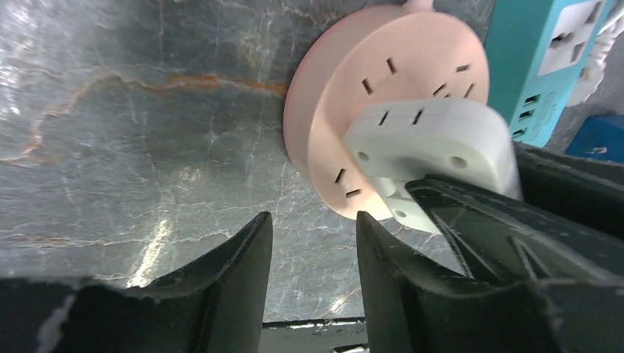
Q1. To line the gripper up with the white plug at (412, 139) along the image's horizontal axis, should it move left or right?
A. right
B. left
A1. A

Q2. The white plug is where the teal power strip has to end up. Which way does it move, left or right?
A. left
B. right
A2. A

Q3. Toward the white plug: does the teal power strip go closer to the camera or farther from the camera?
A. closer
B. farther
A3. A

